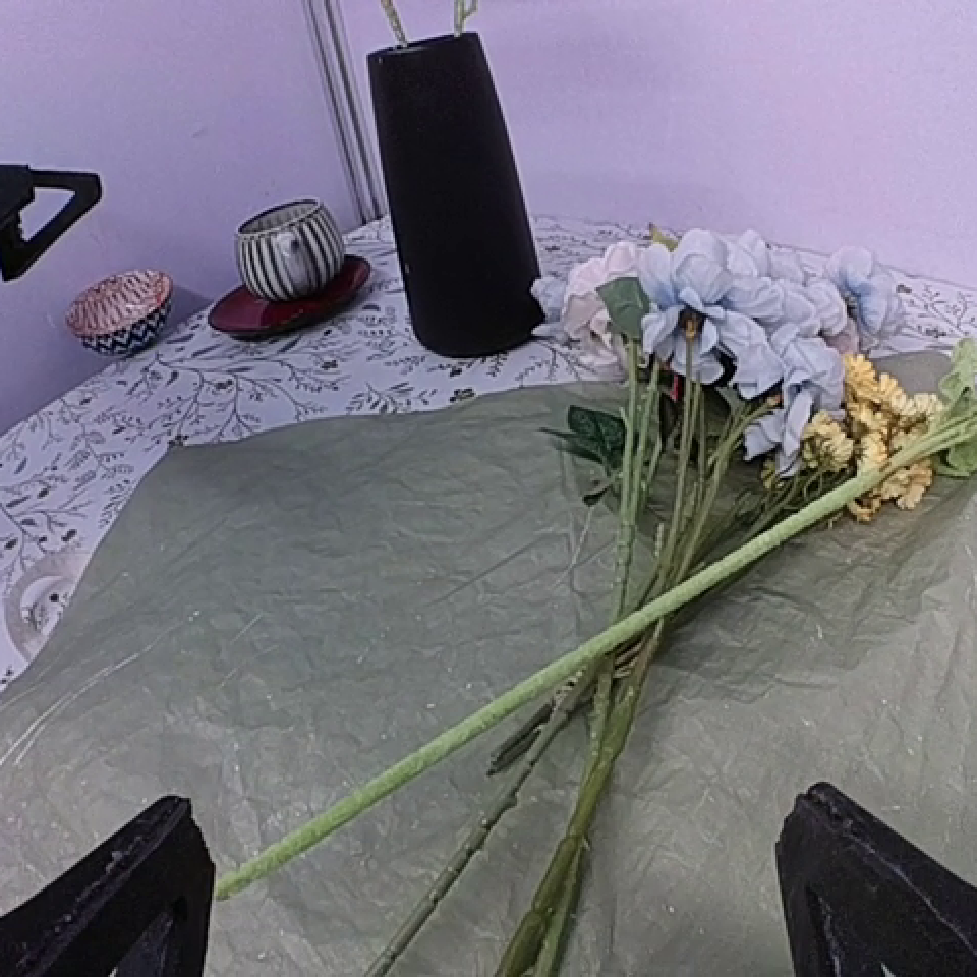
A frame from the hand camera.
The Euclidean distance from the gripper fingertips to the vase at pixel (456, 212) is 0.385 m.
